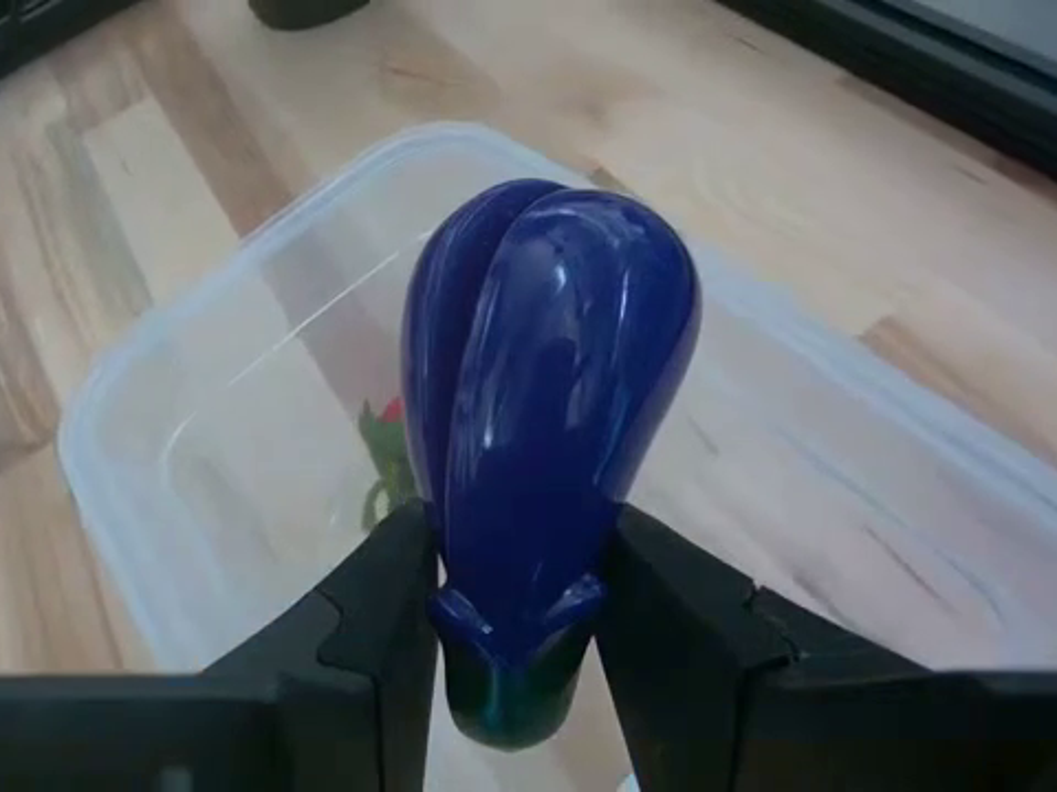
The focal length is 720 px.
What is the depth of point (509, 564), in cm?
8.3
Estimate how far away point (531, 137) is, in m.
0.292
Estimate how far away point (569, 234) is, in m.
0.084
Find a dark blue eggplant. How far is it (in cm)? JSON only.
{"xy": [556, 287], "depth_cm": 8.1}
